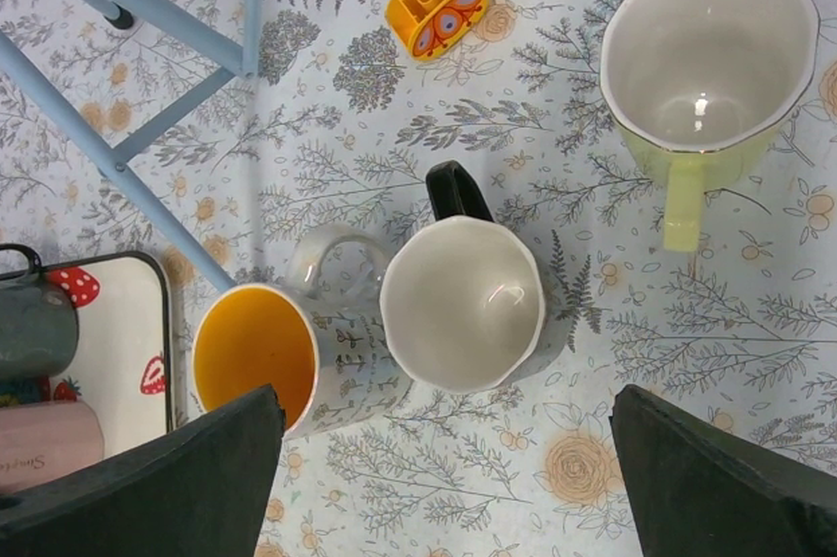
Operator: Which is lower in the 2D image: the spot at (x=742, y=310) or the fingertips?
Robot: The fingertips
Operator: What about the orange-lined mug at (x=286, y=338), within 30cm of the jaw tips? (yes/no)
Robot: Yes
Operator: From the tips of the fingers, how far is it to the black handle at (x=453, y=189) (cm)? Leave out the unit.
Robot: 16.5
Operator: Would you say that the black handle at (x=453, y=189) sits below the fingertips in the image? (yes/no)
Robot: No
